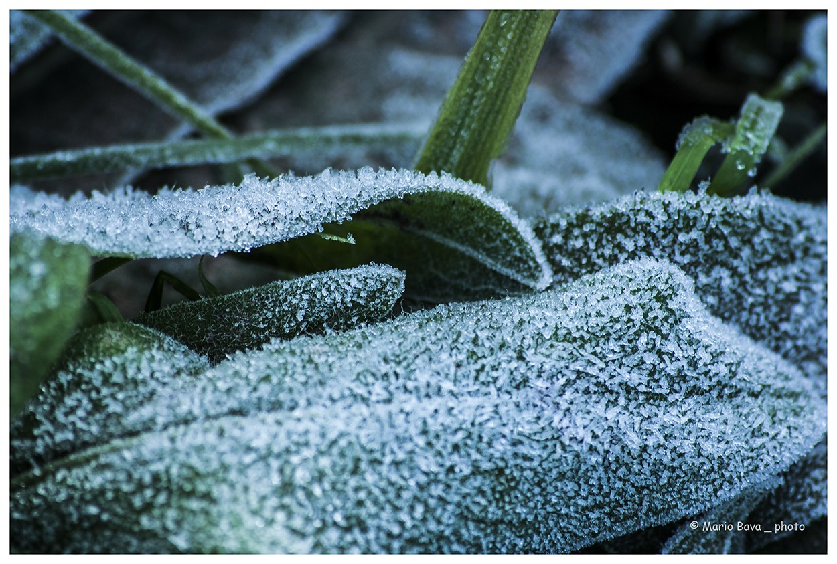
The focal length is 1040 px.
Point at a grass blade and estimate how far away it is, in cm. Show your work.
Position in the image: (129, 70)
Edge pixels: (27, 10), (230, 137)
Span in the image = √((230 − 27)² + (137 − 10)²) = 239 px
True span ≈ 2.7 cm
Depth = focal length × true span / span in the image = 1040 × 2.7 / 239 = 11.7 cm
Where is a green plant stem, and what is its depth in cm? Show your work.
Position in the image: (207, 150)
Edge pixels: (10, 167), (425, 130)
Span in the image = √((425 − 10)² + (167 − 130)²) = 417 px
True span ≈ 4.7 cm
Depth = focal length × true span / span in the image = 1040 × 4.7 / 417 = 11.7 cm
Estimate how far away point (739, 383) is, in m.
0.097
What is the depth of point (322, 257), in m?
0.107
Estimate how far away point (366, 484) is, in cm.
8.9
